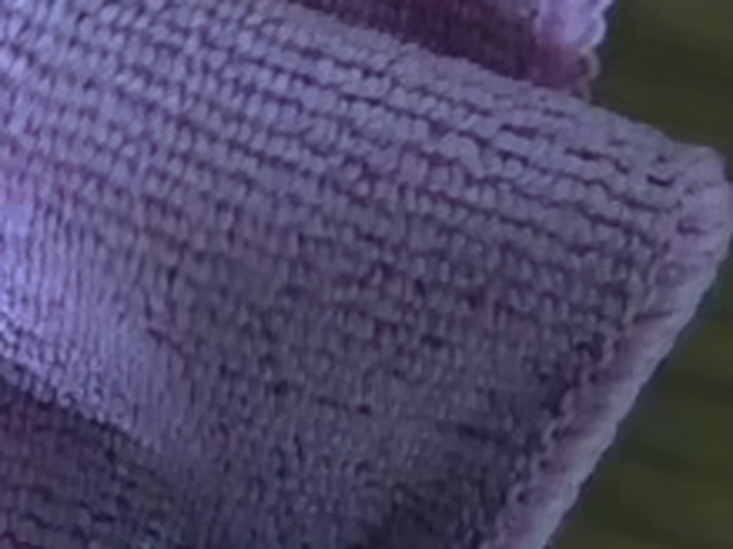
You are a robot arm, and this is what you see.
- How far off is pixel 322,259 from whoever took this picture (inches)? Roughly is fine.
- About 3 inches from the camera.
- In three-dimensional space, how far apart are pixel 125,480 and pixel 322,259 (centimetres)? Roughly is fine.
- Straight line: 3 centimetres.
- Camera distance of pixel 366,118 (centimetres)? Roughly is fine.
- Approximately 8 centimetres.
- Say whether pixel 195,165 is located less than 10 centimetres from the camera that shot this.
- Yes.
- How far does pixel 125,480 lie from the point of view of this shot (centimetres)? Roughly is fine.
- 9 centimetres, roughly.
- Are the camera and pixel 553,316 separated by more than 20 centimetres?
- No.
